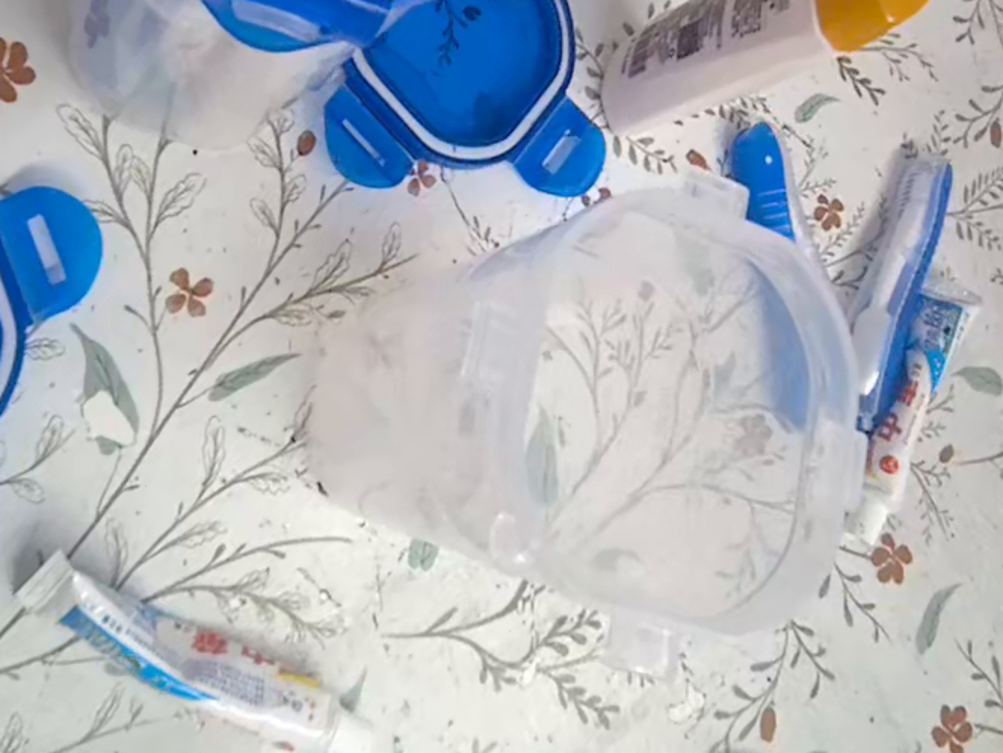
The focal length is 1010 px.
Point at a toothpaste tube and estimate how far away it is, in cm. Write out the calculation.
Position in the image: (163, 649)
Endpoints: (25, 584), (377, 747)
Span in the image = √((377 - 25)² + (747 - 584)²) = 388 px
True span ≈ 10.4 cm
Distance = focal length × true span / span in the image = 1010 × 10.4 / 388 = 27.1 cm
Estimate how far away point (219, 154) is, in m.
0.302
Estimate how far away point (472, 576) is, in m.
0.310
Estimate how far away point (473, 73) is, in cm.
33.1
